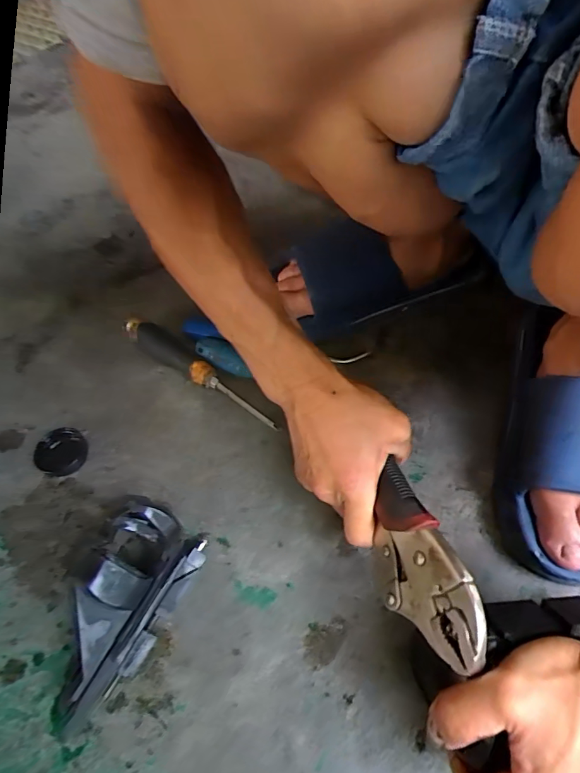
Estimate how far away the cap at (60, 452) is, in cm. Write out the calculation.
Edges: (33, 452), (88, 452)
True size ≈ 5.2 cm
Size in pixels = 88 - 33 = 55 px
Focal length ≈ 460 px
Depth = focal length * true size / size in pixels = 460 * 5.2 / 55 = 43.5 cm
